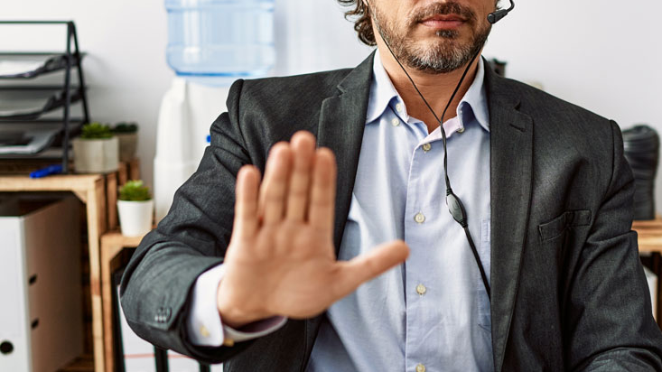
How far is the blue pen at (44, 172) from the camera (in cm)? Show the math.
Edges: (29, 175), (63, 168)
Actual size across the view ~ 8.1 cm
Size in the image = sqrt((63 - 29)**2 + (175 - 168)**2) = 35 px
Focal length ~ 800 px
Distance = focal length * actual size / size in the image = 800 * 8.1 / 35 = 185.1 cm
